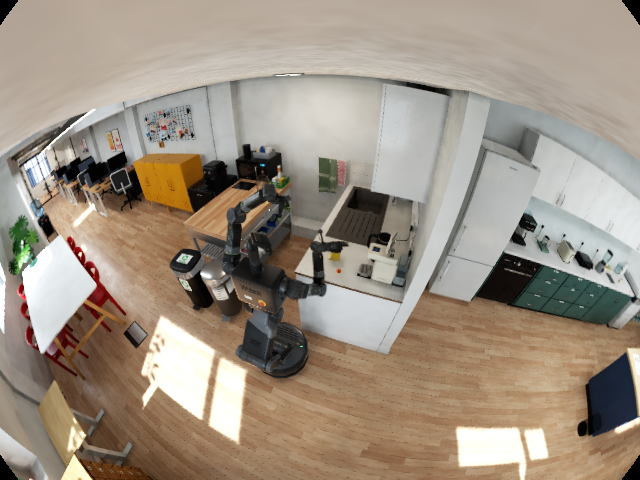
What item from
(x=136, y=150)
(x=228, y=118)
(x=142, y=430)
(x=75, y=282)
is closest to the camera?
(x=142, y=430)

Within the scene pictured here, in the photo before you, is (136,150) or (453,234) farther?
(136,150)

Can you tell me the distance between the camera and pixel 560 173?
55.35 inches

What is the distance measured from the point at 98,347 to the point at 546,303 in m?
5.95

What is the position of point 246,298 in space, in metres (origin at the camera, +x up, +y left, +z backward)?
(-0.353, 0.444, -1.325)

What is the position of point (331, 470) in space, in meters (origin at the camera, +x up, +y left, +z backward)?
(-1.864, -0.093, -1.215)

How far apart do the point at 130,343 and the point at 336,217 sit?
9.328ft

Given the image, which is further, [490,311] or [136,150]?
[136,150]

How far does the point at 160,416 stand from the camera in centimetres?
138.6

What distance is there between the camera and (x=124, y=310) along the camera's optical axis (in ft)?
7.37

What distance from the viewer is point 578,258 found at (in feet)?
5.61

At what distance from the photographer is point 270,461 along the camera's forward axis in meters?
1.26

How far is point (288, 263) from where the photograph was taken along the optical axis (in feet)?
10.02

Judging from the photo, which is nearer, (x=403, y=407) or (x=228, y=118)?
(x=403, y=407)

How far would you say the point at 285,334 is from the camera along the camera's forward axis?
2001mm

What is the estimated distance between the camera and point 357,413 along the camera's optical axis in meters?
1.63

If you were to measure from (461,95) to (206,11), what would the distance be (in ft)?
3.81

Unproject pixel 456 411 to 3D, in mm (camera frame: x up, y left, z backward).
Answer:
(-1635, -1301, -1514)

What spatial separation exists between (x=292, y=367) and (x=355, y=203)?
2.00 meters

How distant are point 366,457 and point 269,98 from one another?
154.47 inches

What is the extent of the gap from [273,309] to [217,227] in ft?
4.06

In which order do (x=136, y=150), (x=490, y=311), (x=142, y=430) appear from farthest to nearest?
(x=136, y=150) > (x=490, y=311) > (x=142, y=430)

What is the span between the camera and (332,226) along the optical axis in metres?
2.16
